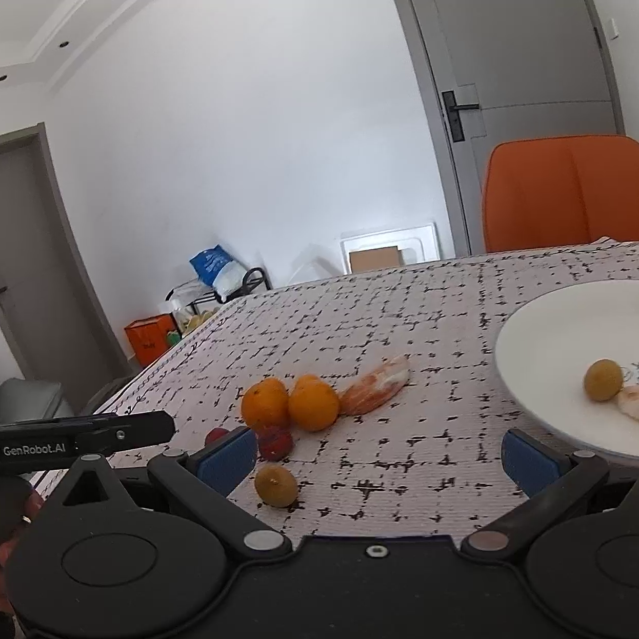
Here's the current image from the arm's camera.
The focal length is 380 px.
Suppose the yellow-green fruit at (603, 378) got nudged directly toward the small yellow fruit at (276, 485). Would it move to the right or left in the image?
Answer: left
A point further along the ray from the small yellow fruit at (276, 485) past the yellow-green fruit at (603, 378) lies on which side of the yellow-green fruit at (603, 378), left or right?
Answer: right
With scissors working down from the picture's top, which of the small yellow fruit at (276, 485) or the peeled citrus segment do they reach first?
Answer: the peeled citrus segment
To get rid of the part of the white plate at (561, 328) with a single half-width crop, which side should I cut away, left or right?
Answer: right
